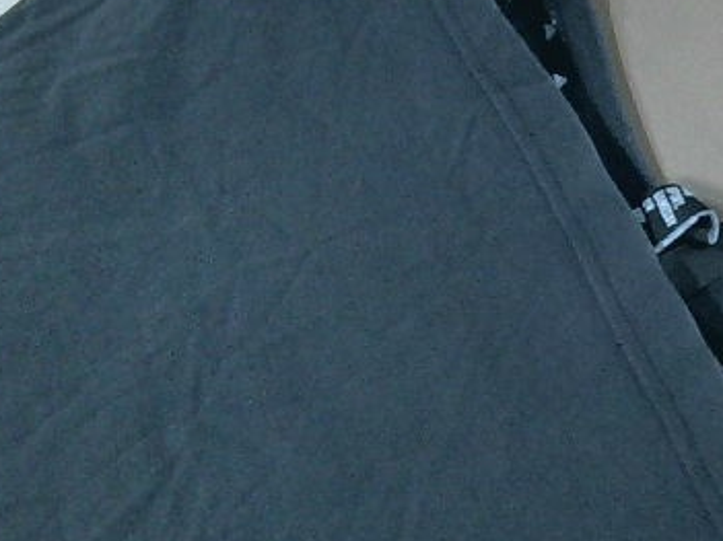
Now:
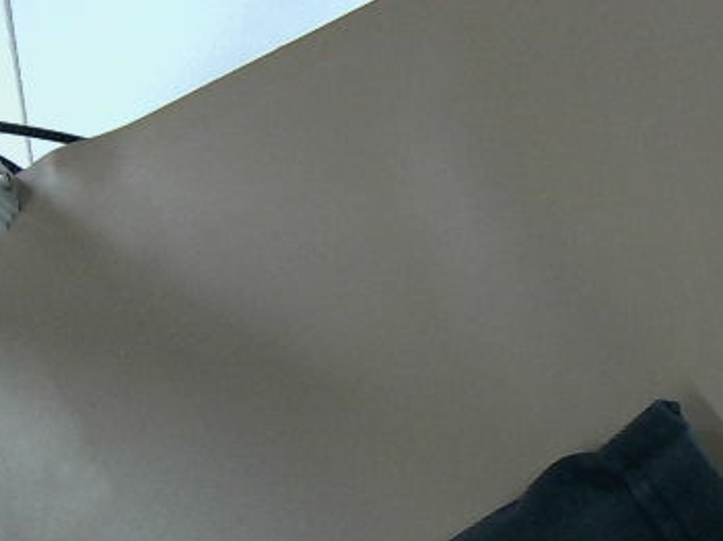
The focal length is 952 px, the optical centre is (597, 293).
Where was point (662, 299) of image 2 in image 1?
out of view
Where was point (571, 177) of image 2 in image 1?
out of view
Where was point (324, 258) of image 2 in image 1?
out of view
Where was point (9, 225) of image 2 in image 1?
out of view
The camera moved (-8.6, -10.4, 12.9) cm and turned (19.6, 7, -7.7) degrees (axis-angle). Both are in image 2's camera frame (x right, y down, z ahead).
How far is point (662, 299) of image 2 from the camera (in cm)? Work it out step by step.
In image 1: out of view, so can't triangulate
Depth by eye ~ 30.1 cm
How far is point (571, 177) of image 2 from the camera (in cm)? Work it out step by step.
In image 1: out of view, so can't triangulate
Depth by eye ~ 34.0 cm
